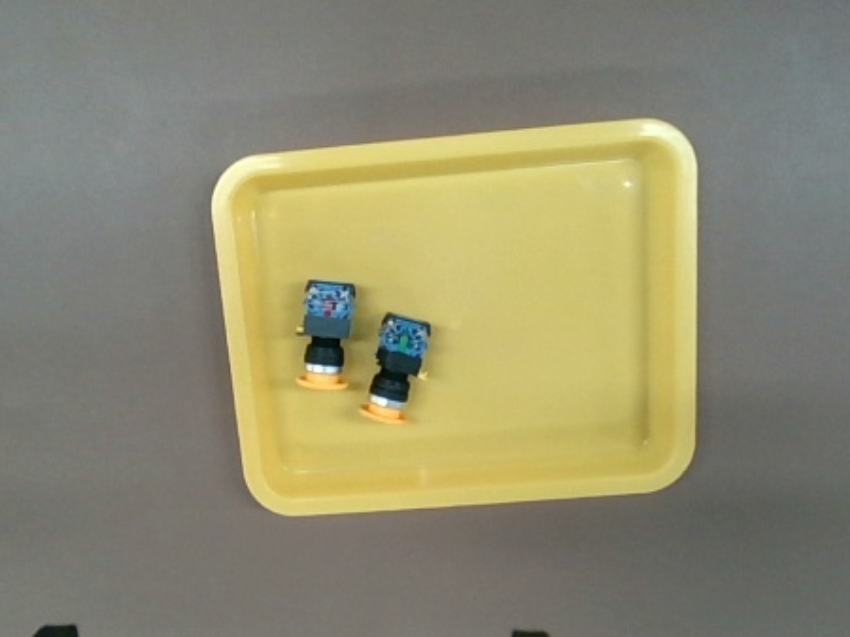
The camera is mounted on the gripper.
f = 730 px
Do you know how wide the yellow tray is (centimetres)? Number only.
33.4
Depth estimate for the yellow tray, please. (Unit: centimetres) Number only.
53.4
